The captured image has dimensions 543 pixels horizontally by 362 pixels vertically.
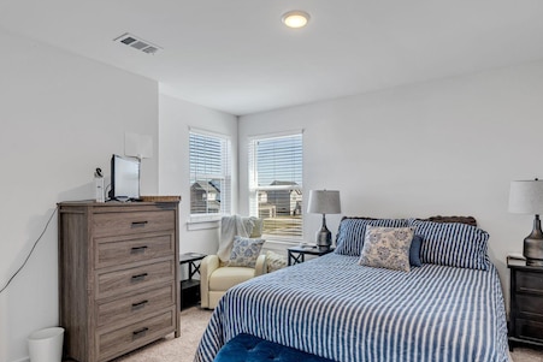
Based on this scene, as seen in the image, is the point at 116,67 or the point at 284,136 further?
the point at 284,136

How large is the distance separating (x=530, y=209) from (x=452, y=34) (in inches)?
59.3

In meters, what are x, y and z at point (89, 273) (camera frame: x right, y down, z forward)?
(-1.33, 0.68, 2.53)

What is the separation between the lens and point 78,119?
119 inches

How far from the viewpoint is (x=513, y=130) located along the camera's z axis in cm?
322

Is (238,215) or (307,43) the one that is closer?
(307,43)

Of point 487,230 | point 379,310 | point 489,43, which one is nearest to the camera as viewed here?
point 379,310

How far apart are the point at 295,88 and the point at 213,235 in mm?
2193

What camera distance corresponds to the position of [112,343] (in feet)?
8.69

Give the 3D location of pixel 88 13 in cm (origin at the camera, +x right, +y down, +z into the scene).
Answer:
(-121, -110, 237)

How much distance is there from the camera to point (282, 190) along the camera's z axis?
480 centimetres

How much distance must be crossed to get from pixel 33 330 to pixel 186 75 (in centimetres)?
254

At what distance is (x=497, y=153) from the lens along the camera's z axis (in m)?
3.28

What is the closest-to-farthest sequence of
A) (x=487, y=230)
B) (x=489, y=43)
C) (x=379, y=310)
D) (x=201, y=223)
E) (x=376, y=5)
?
(x=379, y=310) < (x=376, y=5) < (x=489, y=43) < (x=487, y=230) < (x=201, y=223)

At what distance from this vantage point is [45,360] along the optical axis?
98.2 inches

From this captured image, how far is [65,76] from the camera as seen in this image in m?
2.94

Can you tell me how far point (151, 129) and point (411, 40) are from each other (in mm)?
2547

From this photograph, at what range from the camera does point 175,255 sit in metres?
3.22

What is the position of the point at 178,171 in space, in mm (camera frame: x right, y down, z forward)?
(-1124, -109, 4242)

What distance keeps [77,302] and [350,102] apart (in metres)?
3.46

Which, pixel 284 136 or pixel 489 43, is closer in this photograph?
pixel 489 43

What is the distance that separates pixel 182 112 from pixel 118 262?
2.18 meters

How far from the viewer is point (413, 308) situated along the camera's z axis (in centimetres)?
179
